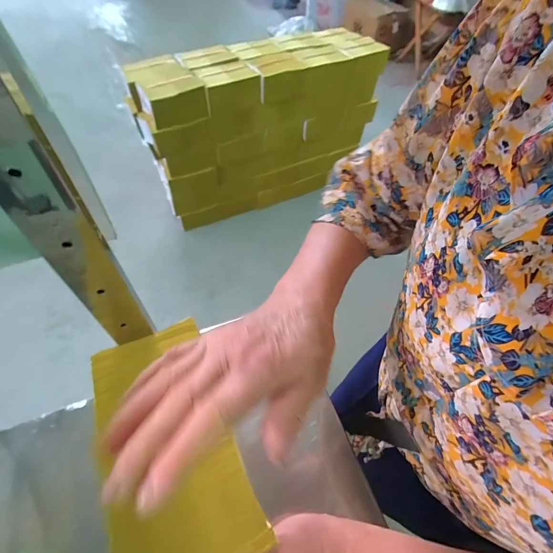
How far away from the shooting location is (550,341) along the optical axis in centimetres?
15.9

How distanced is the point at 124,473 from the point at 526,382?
0.689ft

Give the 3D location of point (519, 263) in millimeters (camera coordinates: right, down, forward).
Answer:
(138, -7, 181)

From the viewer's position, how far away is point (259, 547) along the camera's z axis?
25.4cm

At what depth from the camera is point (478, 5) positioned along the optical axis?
0.218 metres

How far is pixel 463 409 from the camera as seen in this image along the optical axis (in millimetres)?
215

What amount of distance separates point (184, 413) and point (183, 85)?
127.1 centimetres

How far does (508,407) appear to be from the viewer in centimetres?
18.5

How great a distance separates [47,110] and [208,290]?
45.99 inches

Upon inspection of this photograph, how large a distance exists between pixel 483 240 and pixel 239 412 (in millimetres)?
162

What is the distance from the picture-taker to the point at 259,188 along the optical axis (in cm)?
169.2

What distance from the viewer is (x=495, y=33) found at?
0.205 meters

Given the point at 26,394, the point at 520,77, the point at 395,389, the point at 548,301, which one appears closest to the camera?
the point at 548,301

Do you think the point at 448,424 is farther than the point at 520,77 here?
Yes

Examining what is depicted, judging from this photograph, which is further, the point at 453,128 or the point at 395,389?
the point at 395,389

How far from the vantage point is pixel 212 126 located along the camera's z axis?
4.229 feet

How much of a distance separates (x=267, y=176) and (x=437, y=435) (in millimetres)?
1562

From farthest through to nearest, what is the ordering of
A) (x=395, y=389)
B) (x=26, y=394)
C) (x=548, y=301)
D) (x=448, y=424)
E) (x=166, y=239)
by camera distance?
(x=166, y=239), (x=26, y=394), (x=395, y=389), (x=448, y=424), (x=548, y=301)

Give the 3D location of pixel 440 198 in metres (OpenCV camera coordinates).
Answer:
(0.133, -0.063, 0.261)

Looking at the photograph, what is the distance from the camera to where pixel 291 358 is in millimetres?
195

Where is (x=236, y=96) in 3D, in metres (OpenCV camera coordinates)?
(-0.157, -0.711, 1.268)

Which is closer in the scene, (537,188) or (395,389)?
(537,188)

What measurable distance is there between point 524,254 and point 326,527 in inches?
11.21
